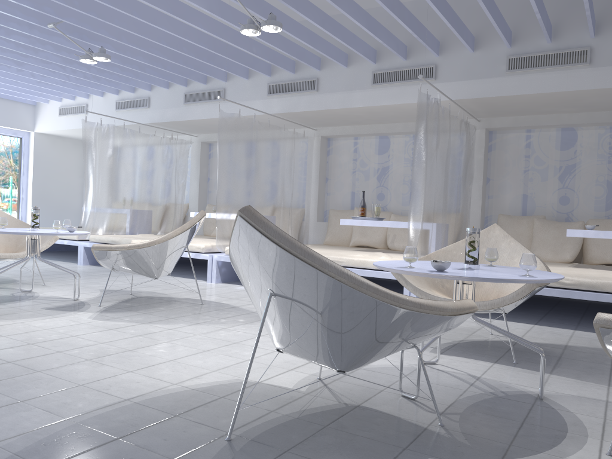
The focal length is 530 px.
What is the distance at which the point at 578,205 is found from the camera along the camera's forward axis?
5815mm

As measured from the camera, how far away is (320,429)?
183 cm

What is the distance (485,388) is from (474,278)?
67 cm

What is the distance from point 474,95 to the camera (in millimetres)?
5229

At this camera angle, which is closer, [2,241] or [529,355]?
[529,355]

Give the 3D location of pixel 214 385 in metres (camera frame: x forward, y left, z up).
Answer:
(2.25, 0.39, -0.66)

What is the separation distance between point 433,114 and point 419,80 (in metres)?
0.91

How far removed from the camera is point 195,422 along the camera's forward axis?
183 centimetres

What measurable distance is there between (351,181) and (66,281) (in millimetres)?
3794

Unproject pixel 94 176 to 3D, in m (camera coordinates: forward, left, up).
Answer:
(6.86, 2.73, 0.68)

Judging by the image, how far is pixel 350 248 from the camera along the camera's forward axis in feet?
20.8

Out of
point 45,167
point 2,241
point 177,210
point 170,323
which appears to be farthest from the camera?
point 45,167

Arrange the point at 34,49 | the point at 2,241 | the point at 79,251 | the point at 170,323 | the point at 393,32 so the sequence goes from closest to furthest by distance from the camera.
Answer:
the point at 170,323, the point at 2,241, the point at 393,32, the point at 34,49, the point at 79,251

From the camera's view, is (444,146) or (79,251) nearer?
(444,146)

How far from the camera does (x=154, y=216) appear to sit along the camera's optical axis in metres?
7.79

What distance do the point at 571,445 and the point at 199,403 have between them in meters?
1.33

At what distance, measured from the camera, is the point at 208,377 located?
2354 mm

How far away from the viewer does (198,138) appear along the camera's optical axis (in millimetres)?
8458

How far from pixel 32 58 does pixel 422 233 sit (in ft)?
16.9

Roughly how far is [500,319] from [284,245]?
3.14 meters

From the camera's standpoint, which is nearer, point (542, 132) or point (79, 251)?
point (542, 132)

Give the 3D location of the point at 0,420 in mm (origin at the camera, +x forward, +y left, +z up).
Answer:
(1774, 1023, -639)

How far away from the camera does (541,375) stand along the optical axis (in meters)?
2.25
